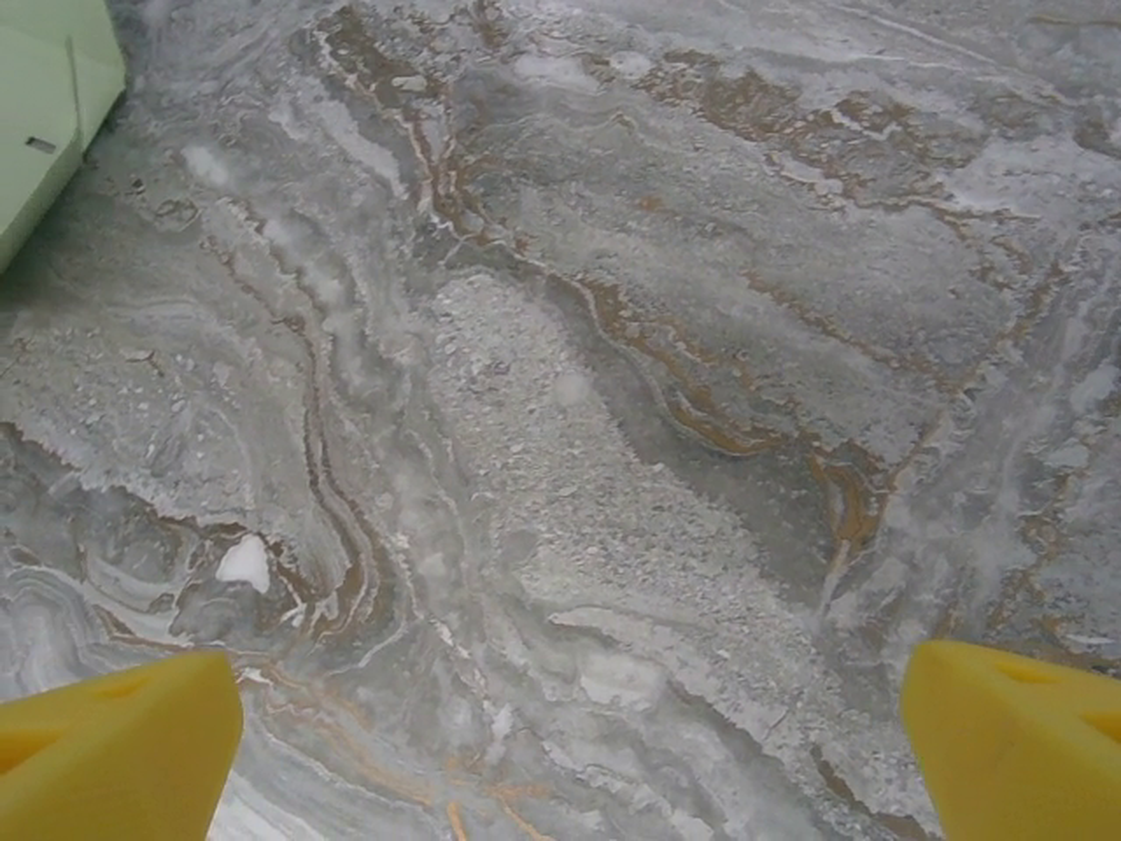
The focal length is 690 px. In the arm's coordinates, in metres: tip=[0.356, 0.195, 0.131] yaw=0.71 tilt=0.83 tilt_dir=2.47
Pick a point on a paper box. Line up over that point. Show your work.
Paper box: pixel (44, 97)
Where the gripper would land: (652, 679)
Error right in the image ≈ -0.265 m
Error up in the image ≈ 0.261 m
Image right, in the arm's axes = (cos(yaw), sin(yaw)) = (cos(0.71), sin(0.71)) = (0.758, 0.652)
Image up, in the arm's axes = (-sin(yaw), cos(yaw)) = (-0.652, 0.758)
Move = error right × image right + error up × image up = -0.265 × (0.758, 0.652) + 0.261 × (-0.652, 0.758) = (-0.371, 0.025) m
Target = tip + move = (0.356, 0.195) + (-0.371, 0.025) = (-0.015, 0.220) m
Distance to move = √((-0.371)² + 0.025²) = 0.372 m
Lined up before moving (within 0.02 m)? 0.372 ≥ 0.02, so no
